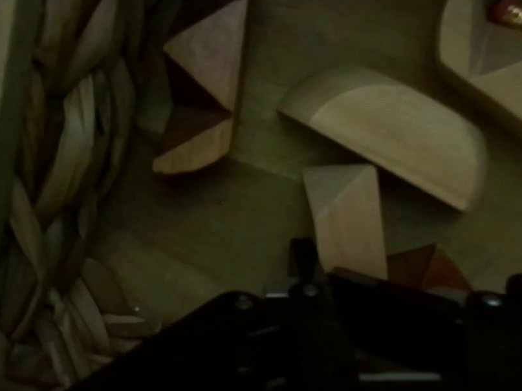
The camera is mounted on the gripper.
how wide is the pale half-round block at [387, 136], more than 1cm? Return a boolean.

True

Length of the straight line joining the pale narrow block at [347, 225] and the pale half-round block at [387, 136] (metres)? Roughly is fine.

0.03m.

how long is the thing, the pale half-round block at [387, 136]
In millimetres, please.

62mm.

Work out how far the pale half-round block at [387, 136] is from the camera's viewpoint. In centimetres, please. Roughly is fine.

14cm.

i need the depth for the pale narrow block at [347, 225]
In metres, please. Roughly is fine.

0.14m.

